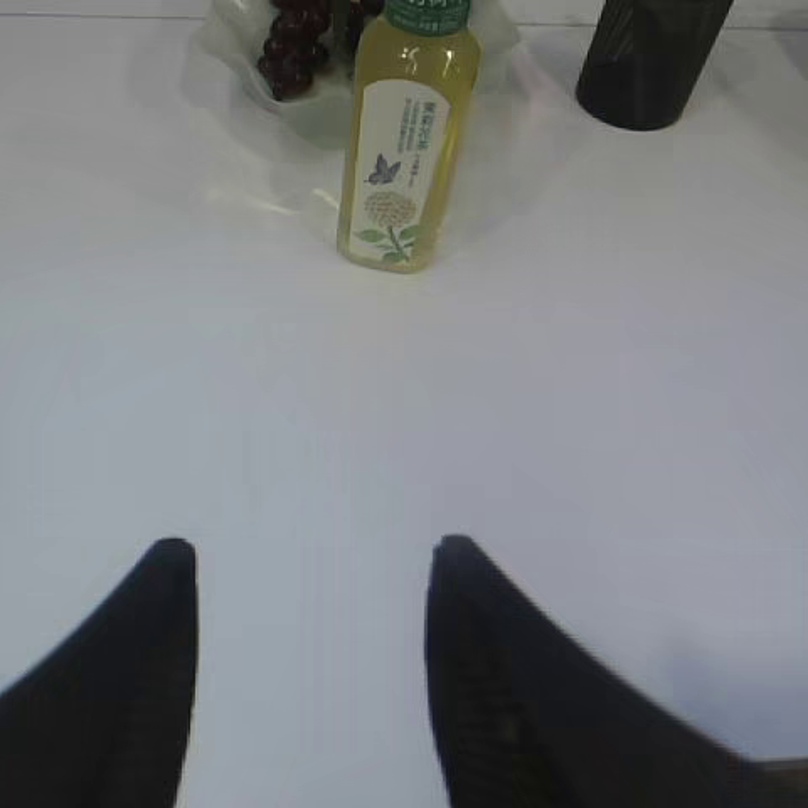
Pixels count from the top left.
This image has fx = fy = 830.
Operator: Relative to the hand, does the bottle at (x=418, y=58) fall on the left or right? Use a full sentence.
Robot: To grasp the bottle at (x=418, y=58), the jaws have to slide right.
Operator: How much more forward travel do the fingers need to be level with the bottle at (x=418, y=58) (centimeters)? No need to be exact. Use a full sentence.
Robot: In the gripper's forward direction, the gap from the tips to the bottle at (x=418, y=58) measures 32 centimeters.
